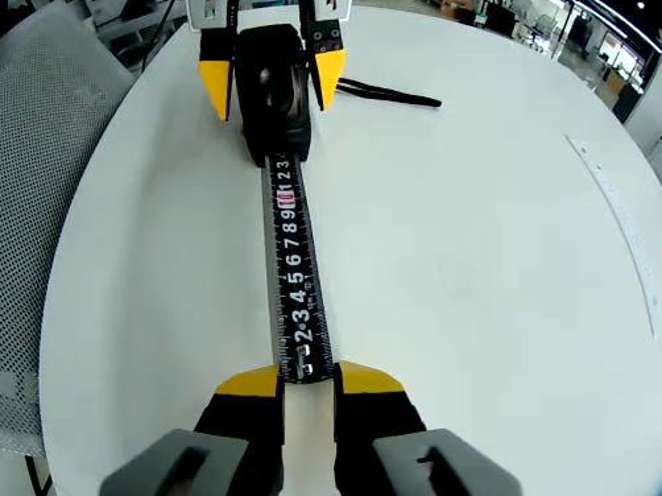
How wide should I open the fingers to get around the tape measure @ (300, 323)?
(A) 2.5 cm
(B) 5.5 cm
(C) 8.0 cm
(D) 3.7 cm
(A)
